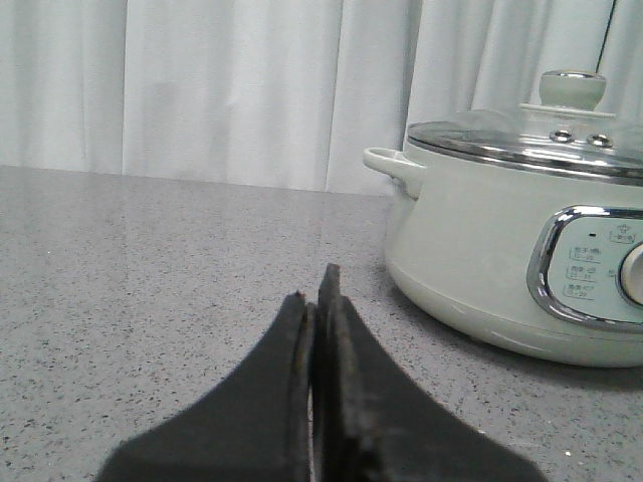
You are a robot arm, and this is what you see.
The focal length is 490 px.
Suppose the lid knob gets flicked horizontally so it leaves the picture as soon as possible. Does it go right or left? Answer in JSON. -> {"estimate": "right"}
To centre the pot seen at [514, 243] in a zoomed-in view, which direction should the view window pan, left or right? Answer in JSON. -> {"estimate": "right"}
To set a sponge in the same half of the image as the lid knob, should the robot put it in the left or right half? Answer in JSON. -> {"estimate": "right"}
